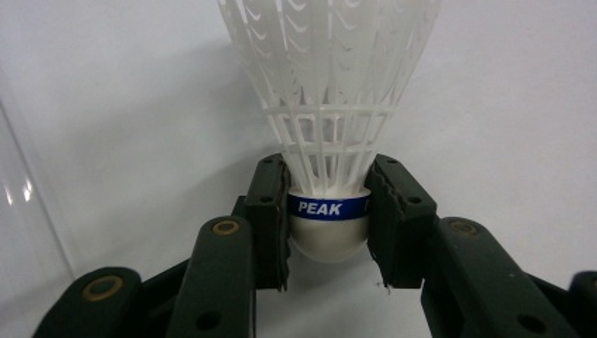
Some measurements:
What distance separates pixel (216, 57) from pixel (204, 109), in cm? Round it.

About 2 cm.

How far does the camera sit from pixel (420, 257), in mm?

About 73 mm.

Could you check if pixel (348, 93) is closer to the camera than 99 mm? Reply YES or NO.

YES.

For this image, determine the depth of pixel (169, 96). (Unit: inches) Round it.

About 5 in.

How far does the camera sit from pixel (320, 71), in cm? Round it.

About 7 cm.

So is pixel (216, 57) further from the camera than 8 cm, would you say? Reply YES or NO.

YES.

